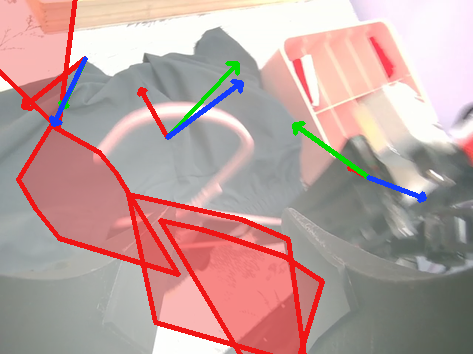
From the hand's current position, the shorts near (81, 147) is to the left.
